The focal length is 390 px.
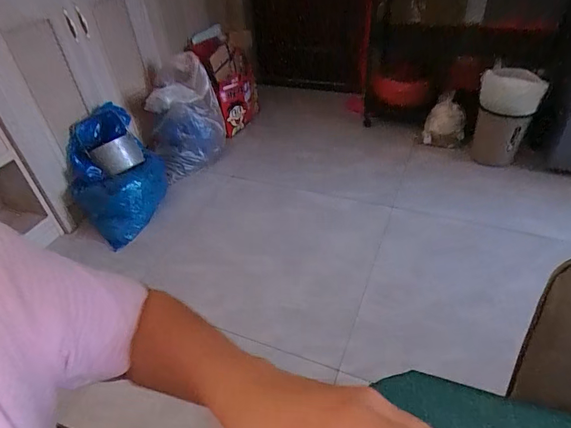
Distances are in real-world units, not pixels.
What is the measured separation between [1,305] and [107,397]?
3.139 ft

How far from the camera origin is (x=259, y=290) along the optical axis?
1.558m

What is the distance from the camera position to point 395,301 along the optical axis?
1449 mm

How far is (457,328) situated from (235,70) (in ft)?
5.161

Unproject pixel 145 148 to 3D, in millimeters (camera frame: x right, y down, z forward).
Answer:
(-632, -297, 1747)

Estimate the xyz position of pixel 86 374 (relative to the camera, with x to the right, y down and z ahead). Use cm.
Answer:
(-14.7, 11.9, 28.6)

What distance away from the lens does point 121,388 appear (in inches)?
39.90

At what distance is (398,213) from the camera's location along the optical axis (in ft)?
5.887

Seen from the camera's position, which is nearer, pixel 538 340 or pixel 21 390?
pixel 21 390

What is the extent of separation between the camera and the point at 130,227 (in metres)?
1.663

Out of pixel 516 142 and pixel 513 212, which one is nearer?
pixel 513 212

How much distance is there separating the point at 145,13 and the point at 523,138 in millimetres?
1870

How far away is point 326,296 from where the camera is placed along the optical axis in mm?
1487

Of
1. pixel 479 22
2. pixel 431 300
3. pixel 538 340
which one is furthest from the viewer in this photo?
pixel 479 22

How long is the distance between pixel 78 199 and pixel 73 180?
80 mm

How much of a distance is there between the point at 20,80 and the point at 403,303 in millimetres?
1615

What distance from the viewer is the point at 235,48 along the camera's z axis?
70.06 inches

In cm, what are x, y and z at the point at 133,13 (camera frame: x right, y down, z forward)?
(-63.3, -83.5, 161.0)

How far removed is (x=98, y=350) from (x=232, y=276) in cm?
131.0

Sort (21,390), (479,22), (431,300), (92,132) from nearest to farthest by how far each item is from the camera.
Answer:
(21,390) → (431,300) → (92,132) → (479,22)

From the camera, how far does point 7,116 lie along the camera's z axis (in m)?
1.364

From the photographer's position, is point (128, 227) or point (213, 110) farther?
point (213, 110)

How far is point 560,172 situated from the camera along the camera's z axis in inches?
74.60
